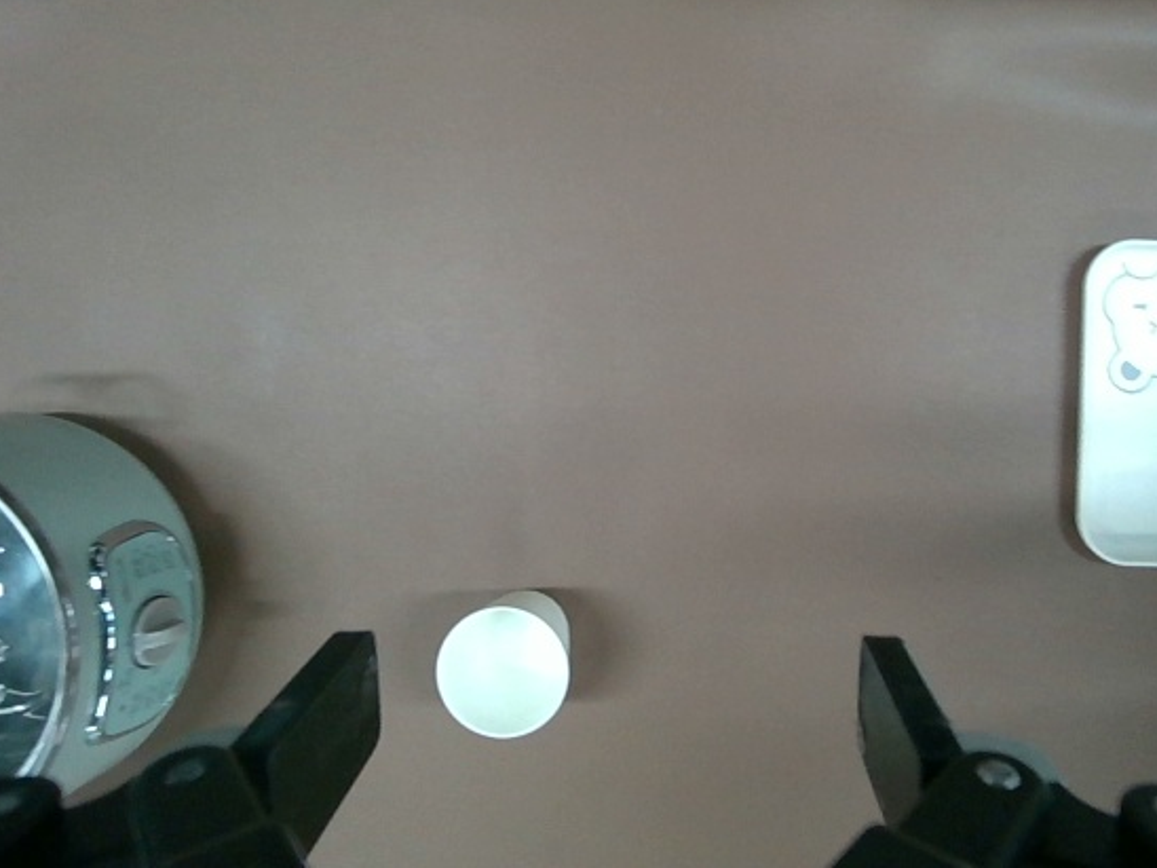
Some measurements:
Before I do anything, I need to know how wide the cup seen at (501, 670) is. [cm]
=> 7.9 centimeters
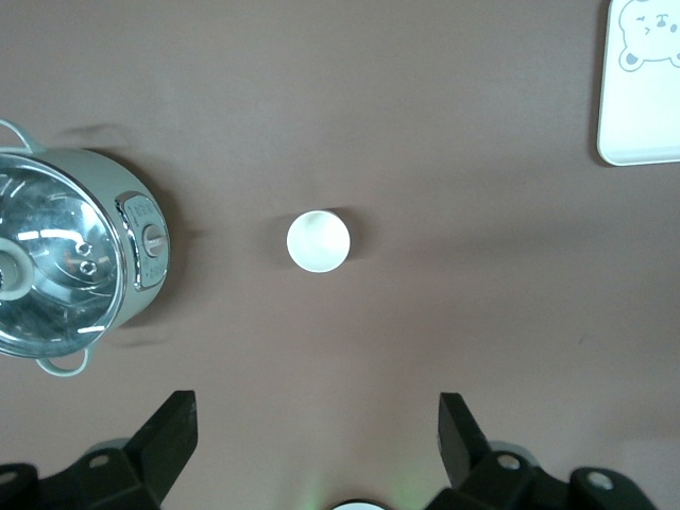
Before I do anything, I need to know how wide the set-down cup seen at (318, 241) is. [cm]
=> 7.9 centimeters
